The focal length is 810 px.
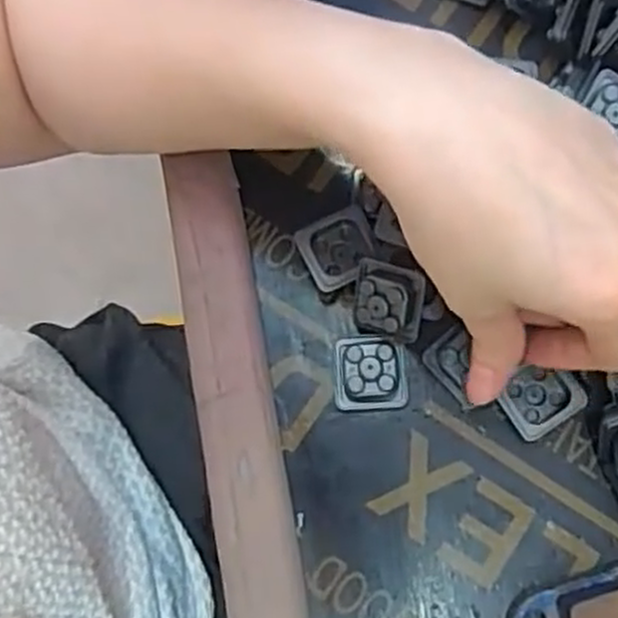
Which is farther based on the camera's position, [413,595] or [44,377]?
[44,377]

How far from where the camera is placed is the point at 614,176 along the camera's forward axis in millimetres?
240

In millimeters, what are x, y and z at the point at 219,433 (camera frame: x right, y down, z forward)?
(-35, 50, 330)

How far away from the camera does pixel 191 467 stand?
45.9cm

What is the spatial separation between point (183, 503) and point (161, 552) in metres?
0.031

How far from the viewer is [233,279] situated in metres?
0.343

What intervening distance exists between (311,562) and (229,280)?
119 millimetres

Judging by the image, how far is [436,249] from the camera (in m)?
0.244

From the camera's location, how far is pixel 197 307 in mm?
342

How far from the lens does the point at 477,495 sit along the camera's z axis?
12.66 inches

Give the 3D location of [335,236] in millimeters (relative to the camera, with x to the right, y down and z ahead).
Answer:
(12, -31, 345)

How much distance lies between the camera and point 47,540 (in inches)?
12.27

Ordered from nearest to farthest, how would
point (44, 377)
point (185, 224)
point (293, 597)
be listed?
1. point (293, 597)
2. point (185, 224)
3. point (44, 377)

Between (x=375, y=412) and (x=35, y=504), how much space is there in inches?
5.20

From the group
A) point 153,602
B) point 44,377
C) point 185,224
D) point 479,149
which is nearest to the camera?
point 479,149

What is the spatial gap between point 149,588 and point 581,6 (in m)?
0.343

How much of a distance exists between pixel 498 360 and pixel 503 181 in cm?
8.9

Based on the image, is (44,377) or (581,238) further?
(44,377)

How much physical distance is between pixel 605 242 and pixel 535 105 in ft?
0.152

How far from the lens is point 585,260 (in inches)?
8.97

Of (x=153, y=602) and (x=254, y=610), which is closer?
(x=254, y=610)

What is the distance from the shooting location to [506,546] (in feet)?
1.036

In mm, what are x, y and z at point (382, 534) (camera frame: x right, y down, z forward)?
(30, 91, 323)
